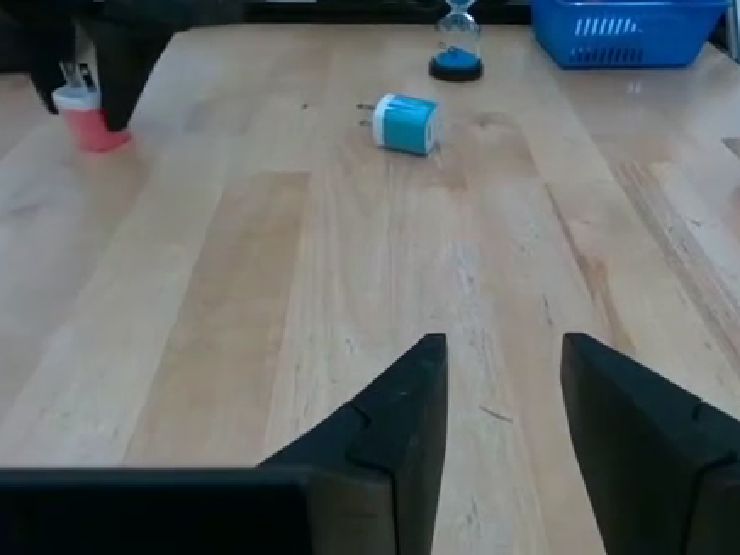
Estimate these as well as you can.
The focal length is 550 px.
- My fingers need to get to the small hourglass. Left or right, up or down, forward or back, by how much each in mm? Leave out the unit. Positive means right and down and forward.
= (-8, -49, 372)
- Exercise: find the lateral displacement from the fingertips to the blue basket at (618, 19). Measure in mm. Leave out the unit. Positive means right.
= 126
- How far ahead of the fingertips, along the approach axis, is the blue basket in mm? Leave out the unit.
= 391
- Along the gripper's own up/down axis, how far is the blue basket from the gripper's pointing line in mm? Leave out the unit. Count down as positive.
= -84
